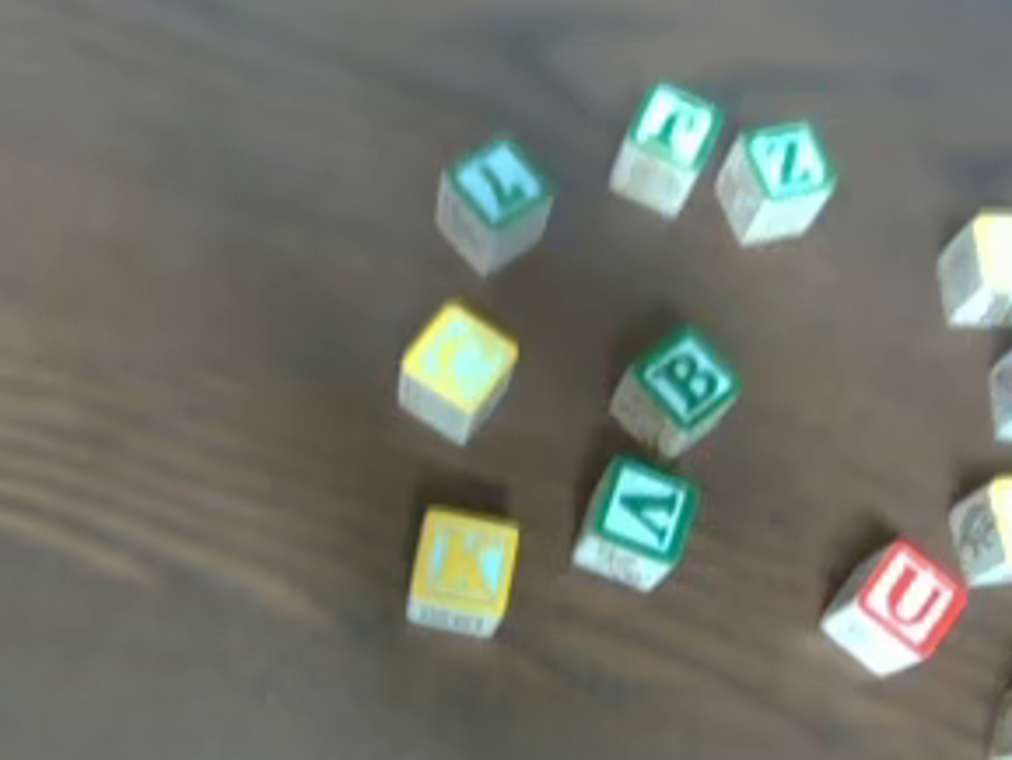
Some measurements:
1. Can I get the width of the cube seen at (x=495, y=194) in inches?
approx. 1.5 inches
